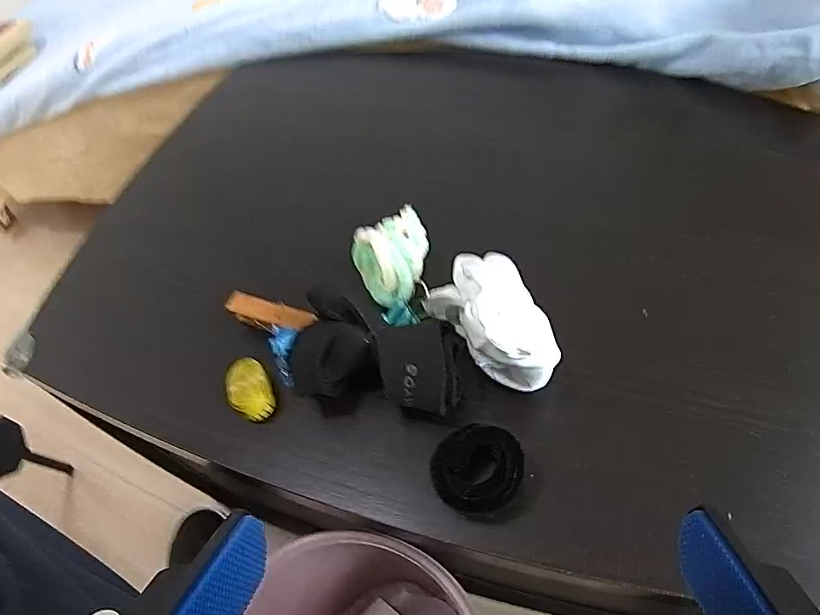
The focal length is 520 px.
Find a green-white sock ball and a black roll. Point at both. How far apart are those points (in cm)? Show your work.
Green-white sock ball: at (391, 250), depth: about 24.5 cm
Black roll: at (478, 471), depth: about 20.6 cm
Difference in the image plane: about 10.6 cm
Depth difference = 24.5 - 20.6 = 3.9 cm
Total distance = sqrt(difference in the image plane^2 + depth difference^2) = sqrt(10.6^2 + 3.9^2) = 11.3 cm
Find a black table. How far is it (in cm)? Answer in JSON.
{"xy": [682, 228], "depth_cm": 27.4}
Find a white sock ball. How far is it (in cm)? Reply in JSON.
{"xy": [508, 322], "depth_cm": 20.5}
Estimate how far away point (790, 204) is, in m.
0.279
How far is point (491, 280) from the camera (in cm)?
22.5
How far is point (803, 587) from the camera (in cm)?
17.4
